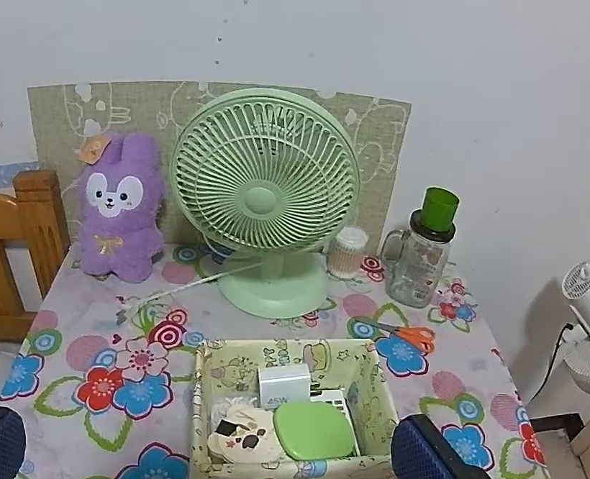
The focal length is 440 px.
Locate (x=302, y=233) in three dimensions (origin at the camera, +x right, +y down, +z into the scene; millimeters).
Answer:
(9, -7, 521)

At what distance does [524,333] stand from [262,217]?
0.850 meters

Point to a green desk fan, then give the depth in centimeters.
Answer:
[265, 199], 48.2 centimeters

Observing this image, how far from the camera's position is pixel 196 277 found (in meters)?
0.689

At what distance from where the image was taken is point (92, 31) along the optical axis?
1.785 feet

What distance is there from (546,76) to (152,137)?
0.681 meters

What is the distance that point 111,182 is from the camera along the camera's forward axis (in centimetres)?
61.0

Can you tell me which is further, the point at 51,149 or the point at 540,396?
the point at 540,396

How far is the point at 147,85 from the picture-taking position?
1.989 ft

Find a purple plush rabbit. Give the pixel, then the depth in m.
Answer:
[120,206], 0.610 m

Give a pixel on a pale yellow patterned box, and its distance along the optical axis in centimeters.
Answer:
(290, 477), 34.3 centimeters

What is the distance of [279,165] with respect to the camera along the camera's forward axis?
0.457m

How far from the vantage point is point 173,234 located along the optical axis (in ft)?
2.467

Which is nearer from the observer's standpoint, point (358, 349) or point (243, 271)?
point (358, 349)

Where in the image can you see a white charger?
(284, 384)

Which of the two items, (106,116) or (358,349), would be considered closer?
(358,349)

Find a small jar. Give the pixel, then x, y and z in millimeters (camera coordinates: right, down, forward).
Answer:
[347, 253], at (86, 22, 712)

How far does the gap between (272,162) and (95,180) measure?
1.025 ft

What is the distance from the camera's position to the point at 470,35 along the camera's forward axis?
61.1 centimetres

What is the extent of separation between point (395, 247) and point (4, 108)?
2.189 ft

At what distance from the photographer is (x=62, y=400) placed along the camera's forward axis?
0.456 meters

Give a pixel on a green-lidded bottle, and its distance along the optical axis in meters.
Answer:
(423, 249), 0.647 meters

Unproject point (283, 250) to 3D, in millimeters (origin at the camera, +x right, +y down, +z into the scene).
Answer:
(-15, 14, 556)
